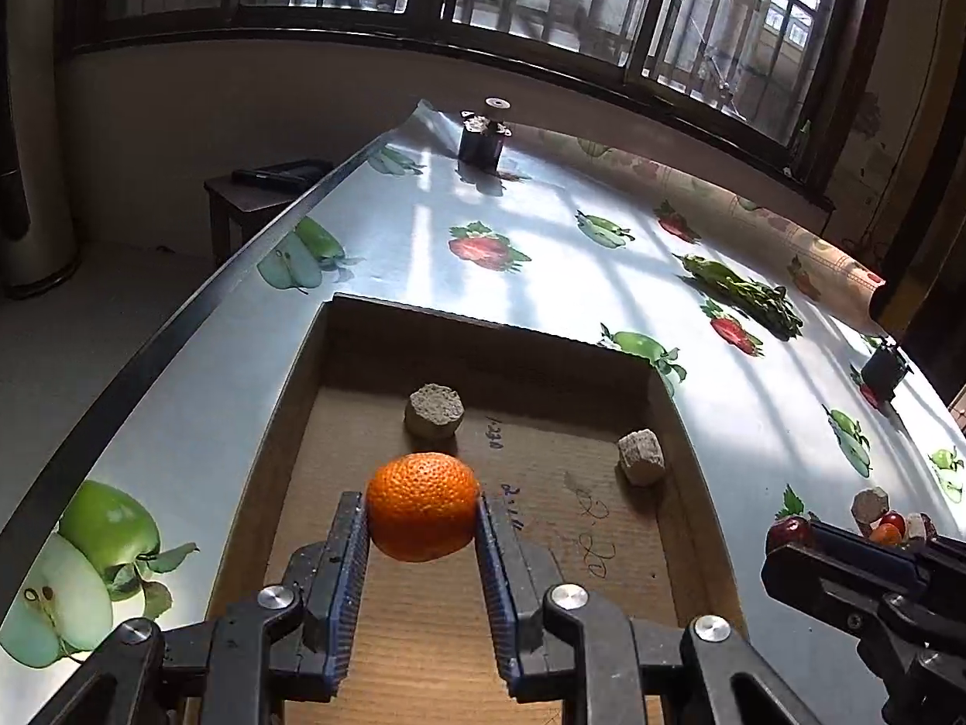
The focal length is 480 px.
- Would you mind estimating how wide the orange mandarin near <423, 506> is?
A: 2.4 inches B: 1.1 inches C: 0.3 inches D: 0.5 inches
- B
- distance camera the shallow cardboard box near <580, 533>
A: 8.5 inches B: 39.7 inches C: 3.9 inches D: 18.3 inches
- A
- need distance the orange mandarin near <423, 506> to the shallow cardboard box near <580, 533>
A: 5.3 inches B: 1.9 inches C: 3.2 inches
- A
